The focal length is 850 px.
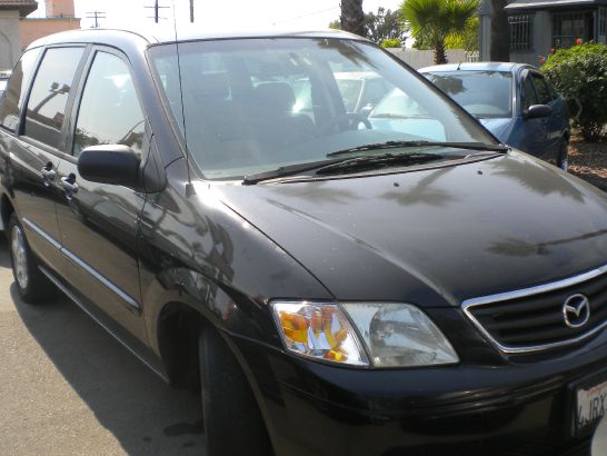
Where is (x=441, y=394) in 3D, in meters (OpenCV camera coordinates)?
(0.42, 0.50, 2.55)

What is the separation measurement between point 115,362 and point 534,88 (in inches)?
268

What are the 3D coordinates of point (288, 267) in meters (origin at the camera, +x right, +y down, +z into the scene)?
(-0.05, 0.13, 2.79)

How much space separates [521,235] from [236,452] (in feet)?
4.12

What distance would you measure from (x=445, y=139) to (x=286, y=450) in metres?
1.95

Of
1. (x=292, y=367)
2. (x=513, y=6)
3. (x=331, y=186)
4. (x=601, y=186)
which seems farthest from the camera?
(x=513, y=6)

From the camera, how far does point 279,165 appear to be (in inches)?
142

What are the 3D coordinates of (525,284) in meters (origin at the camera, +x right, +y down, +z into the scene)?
(0.72, 0.18, 2.75)

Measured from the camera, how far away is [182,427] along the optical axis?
13.1ft

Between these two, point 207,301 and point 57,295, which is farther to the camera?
point 57,295

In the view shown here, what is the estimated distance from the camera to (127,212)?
12.1 feet

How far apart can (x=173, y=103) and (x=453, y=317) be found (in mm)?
1696

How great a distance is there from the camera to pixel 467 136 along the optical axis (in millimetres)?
4195

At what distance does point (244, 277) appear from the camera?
2861 mm

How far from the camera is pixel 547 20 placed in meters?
27.6

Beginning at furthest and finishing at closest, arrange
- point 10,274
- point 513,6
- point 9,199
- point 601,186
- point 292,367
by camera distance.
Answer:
point 513,6 → point 601,186 → point 10,274 → point 9,199 → point 292,367

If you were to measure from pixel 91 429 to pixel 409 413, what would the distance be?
2.04 meters

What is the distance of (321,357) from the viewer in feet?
8.65

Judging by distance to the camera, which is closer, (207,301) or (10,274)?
(207,301)

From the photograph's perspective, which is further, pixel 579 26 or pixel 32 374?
pixel 579 26

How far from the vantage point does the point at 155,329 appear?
348 cm

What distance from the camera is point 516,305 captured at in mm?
2713

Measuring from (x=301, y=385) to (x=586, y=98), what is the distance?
40.9 ft
